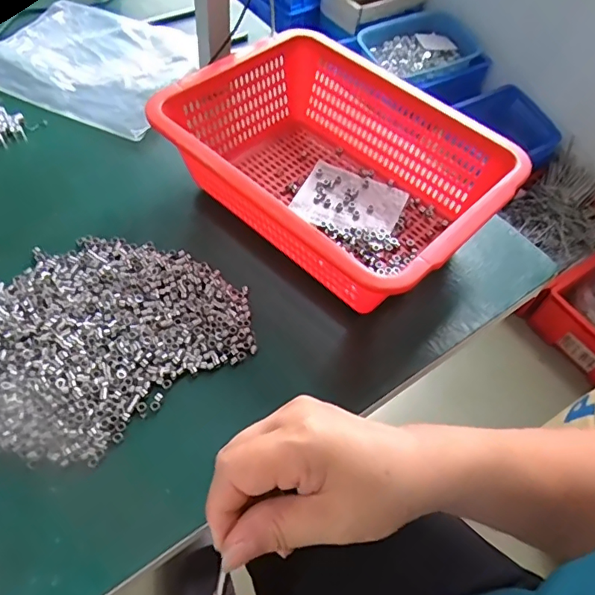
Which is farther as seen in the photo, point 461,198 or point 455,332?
point 461,198

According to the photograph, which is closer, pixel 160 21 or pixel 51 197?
pixel 51 197

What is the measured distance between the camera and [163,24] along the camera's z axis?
729 mm

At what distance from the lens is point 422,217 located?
0.547 meters

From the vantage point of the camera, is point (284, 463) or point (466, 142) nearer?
point (284, 463)

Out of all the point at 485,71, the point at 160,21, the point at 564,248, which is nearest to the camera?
the point at 160,21

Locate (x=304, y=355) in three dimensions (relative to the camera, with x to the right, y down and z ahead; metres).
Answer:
(0.006, 0.051, 0.449)

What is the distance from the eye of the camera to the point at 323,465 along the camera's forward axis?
0.242 m

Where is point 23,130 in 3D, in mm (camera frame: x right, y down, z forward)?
(-311, -190, 589)

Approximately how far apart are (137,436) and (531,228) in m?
1.395

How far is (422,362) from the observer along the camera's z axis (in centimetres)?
45.2

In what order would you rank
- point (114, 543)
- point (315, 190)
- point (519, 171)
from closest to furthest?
point (114, 543) < point (519, 171) < point (315, 190)

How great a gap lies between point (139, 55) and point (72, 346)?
43.0 cm

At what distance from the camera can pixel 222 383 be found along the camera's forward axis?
1.416 feet

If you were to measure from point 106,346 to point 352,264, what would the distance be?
0.215 meters

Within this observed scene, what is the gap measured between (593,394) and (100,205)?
0.978 meters

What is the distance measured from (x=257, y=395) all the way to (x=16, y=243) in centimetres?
28.5

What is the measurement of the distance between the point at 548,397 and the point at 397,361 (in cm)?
100.5

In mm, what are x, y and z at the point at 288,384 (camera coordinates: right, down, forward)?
(-8, 73, 434)

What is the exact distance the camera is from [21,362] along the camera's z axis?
41.6cm

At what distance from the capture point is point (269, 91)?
0.592m

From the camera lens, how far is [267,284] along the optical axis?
19.01 inches

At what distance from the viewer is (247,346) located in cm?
44.6
